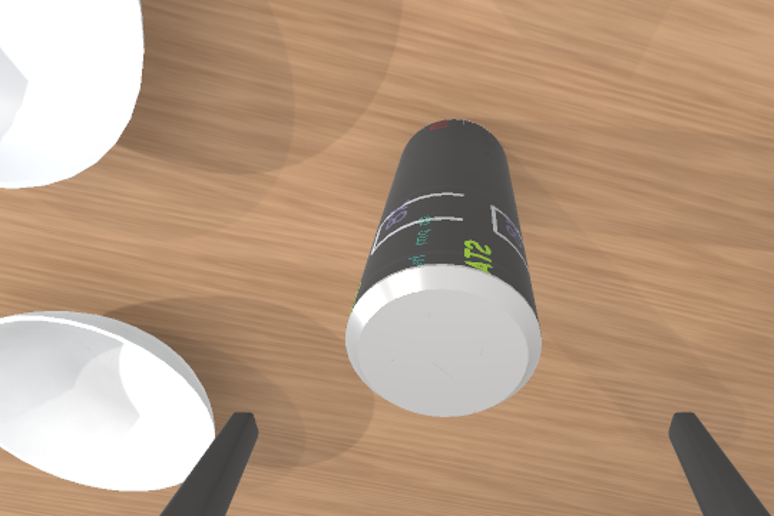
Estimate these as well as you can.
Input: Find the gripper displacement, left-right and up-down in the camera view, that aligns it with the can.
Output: left by 4 mm; up by 17 mm
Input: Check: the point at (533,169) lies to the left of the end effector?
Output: no
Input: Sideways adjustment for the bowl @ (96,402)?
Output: left by 244 mm
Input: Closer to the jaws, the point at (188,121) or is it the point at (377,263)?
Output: the point at (377,263)
